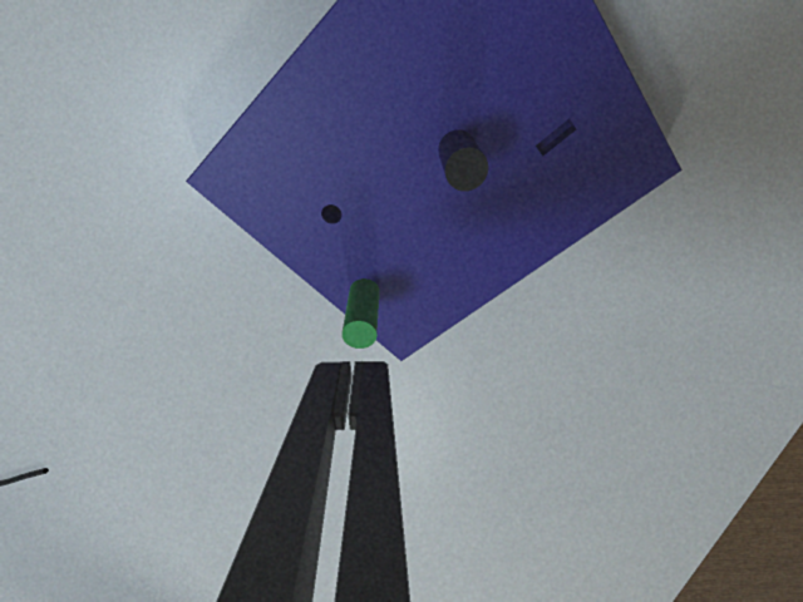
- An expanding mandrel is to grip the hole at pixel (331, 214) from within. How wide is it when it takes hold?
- Approx. 0.6 cm
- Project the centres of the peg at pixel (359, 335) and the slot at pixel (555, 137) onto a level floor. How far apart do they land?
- Approx. 7.7 cm
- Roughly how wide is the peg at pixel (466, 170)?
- Approx. 1.1 cm
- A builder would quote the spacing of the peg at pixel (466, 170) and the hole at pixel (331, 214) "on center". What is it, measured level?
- Approx. 4.3 cm
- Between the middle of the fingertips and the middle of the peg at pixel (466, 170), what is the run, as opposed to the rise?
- Approx. 3.9 cm
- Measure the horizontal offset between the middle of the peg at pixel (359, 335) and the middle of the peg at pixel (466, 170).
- Approx. 5.6 cm
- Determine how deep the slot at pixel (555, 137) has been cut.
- Approx. 0.5 cm
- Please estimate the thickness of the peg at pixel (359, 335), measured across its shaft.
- Approx. 1.1 cm
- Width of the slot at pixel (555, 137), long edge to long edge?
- Approx. 0.4 cm
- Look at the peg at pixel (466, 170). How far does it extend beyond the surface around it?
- Approx. 2.1 cm
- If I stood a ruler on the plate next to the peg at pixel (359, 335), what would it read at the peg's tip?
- Approx. 2.5 cm
